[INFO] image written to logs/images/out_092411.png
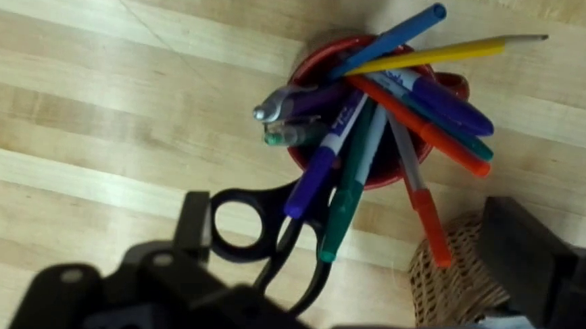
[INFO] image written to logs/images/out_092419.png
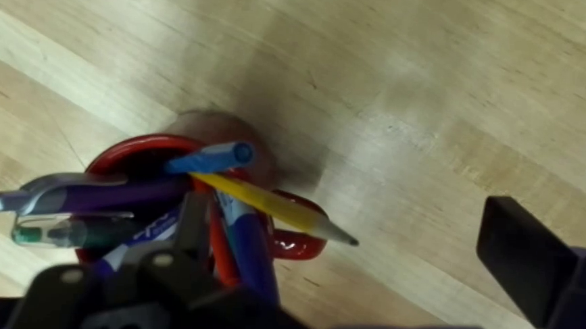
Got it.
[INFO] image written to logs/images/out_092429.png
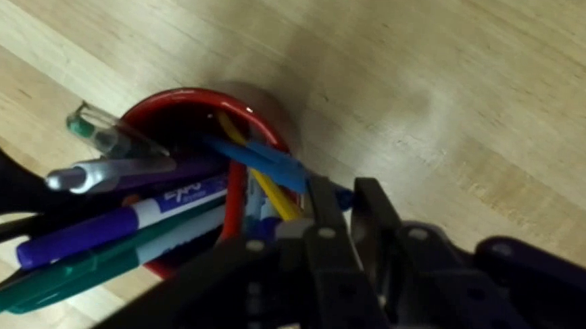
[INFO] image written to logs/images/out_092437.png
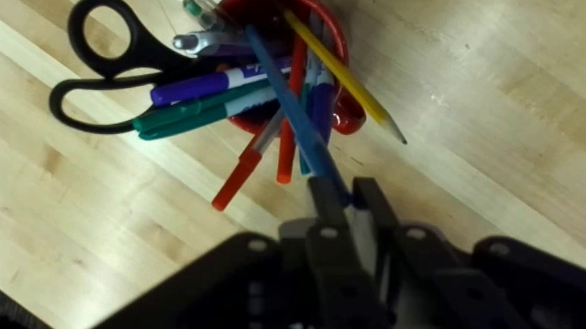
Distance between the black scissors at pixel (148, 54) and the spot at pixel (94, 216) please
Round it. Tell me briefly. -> About 25 cm apart.
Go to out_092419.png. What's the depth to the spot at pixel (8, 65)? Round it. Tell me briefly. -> Somewhere near 27 cm.
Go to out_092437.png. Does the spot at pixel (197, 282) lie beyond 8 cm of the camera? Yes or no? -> yes
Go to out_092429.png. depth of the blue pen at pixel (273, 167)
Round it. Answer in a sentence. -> Its depth is about 20 cm.
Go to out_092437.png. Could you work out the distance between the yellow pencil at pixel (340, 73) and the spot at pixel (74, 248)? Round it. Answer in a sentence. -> It's about 35 cm.
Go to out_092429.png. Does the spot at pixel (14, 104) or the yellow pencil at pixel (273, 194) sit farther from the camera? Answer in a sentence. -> The more distant is the spot at pixel (14, 104).
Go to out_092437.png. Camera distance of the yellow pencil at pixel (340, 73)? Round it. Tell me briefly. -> Depth: 27 cm.
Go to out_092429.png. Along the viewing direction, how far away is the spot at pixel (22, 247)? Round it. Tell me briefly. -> About 17 cm.
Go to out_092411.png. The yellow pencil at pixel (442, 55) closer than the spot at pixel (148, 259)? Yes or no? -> no
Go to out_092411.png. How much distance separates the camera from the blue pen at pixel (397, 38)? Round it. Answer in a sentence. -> That's 25 cm.
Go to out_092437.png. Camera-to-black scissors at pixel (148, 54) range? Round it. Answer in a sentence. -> Its depth is about 26 cm.
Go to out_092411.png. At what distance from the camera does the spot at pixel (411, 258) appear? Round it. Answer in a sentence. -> It's about 41 cm away.
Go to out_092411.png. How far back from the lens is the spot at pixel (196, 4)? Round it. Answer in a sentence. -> It's about 33 cm away.
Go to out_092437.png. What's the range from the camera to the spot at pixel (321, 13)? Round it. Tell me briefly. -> About 27 cm from the camera.
